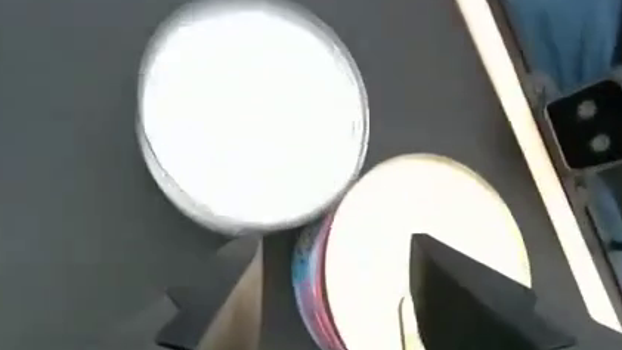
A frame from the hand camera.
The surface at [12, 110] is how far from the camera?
Roughly 7.0 inches.
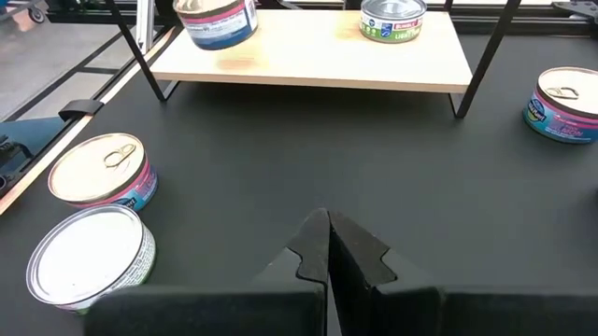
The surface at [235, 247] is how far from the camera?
Roughly 10.6 inches.
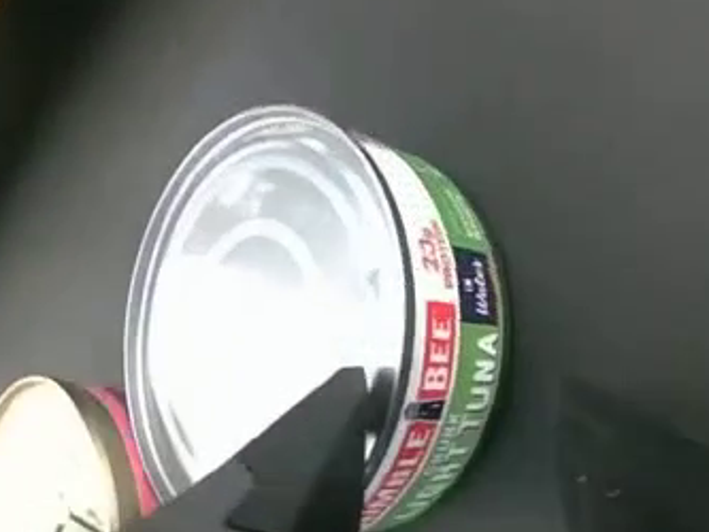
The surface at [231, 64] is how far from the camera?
Roughly 8.0 inches.
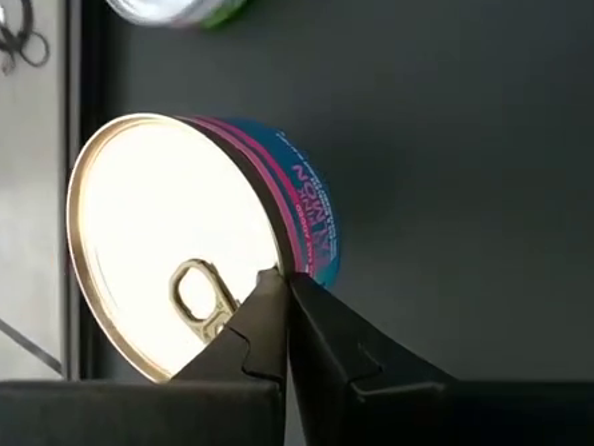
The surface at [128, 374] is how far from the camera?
Roughly 11.6 inches.
